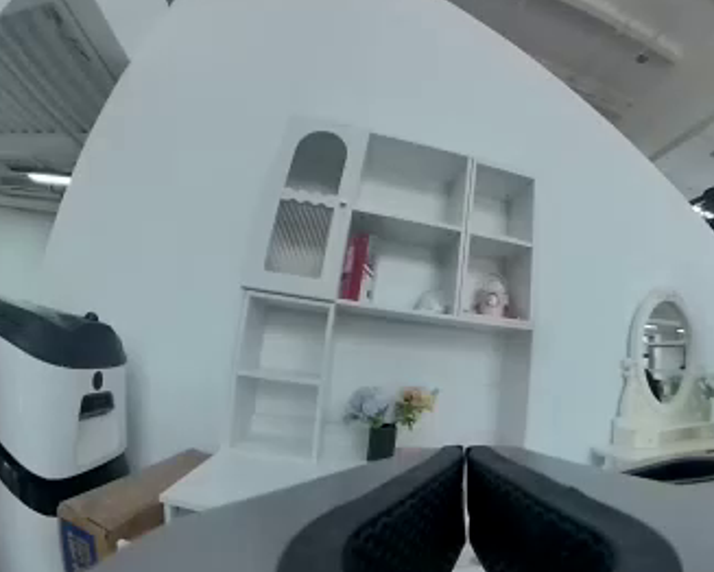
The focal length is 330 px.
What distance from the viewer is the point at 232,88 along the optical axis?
1486 mm

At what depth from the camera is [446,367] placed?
1253mm

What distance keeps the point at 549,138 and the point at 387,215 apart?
3.742 ft

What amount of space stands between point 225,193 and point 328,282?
0.680 meters

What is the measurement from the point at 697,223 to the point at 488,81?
1759 millimetres

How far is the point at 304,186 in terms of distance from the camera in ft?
3.688

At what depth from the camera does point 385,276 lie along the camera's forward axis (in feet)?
4.346

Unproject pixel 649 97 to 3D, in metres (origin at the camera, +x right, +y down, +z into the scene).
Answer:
(4.957, -3.555, 3.875)

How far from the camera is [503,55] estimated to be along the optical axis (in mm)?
1613

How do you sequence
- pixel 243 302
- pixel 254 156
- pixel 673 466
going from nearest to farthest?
1. pixel 673 466
2. pixel 243 302
3. pixel 254 156

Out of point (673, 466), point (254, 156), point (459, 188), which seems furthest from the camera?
point (254, 156)

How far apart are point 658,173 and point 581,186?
798 millimetres

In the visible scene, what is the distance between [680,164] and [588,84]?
218.7cm

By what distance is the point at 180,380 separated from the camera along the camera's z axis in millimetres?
1244

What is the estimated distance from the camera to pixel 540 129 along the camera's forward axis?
4.940 ft

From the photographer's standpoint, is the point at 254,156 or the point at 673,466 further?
the point at 254,156

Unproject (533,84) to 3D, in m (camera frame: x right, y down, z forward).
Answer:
(0.976, -1.232, 1.580)

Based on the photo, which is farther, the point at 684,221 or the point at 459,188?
the point at 684,221

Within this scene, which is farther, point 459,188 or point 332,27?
point 332,27

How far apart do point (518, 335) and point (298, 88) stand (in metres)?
1.495

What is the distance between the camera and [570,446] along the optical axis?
117.2 cm

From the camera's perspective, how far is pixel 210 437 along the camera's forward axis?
120.2cm

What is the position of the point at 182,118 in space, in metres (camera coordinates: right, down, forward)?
(-0.845, -0.756, 1.453)
